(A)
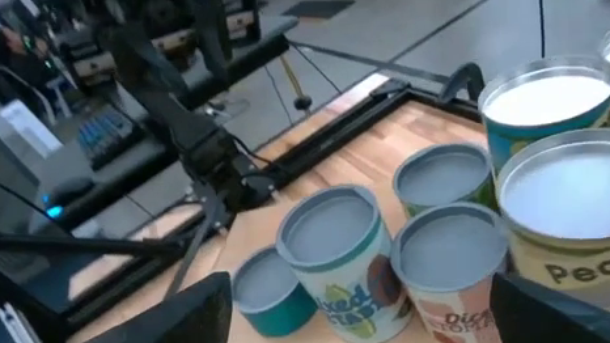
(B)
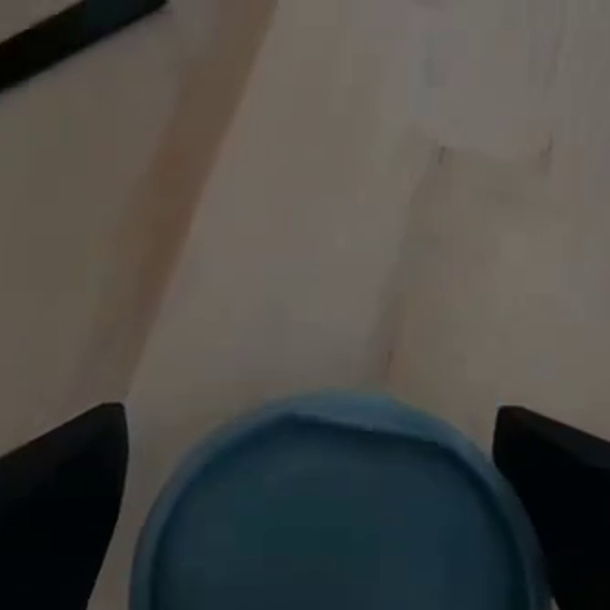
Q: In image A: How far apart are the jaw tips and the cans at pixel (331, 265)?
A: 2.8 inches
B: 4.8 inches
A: B
